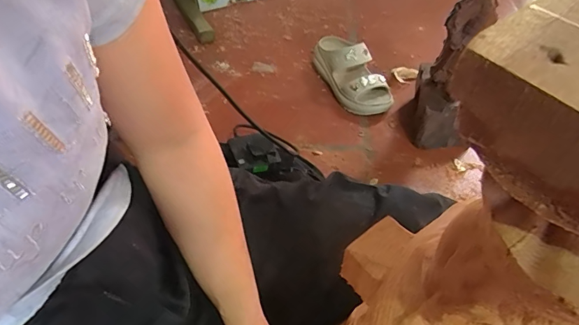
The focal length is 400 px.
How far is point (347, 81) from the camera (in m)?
0.847
